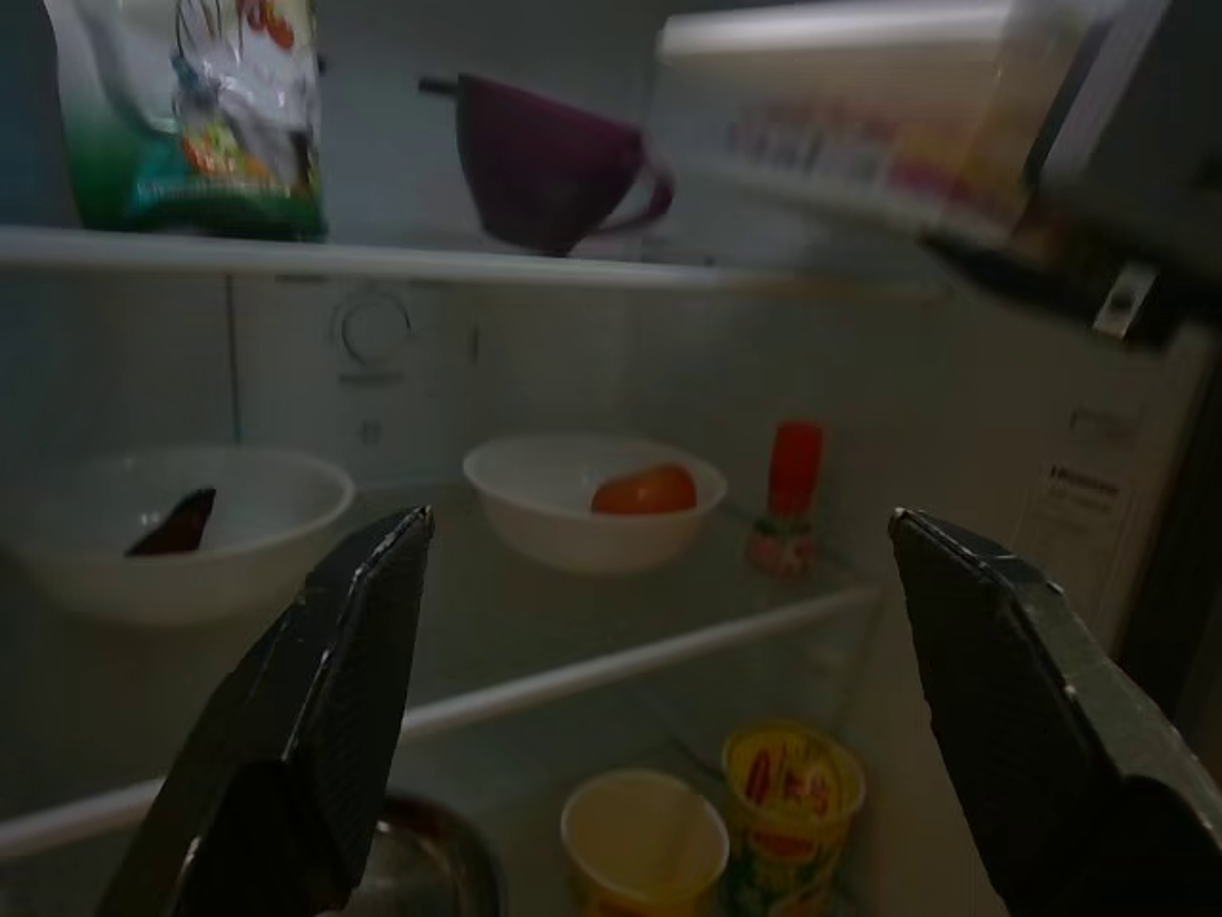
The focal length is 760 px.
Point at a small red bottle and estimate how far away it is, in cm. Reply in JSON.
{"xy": [783, 535], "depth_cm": 44.9}
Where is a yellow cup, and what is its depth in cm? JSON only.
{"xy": [795, 784], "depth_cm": 46.5}
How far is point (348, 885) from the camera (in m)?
0.07
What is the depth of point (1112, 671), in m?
0.07
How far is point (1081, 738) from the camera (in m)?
0.07
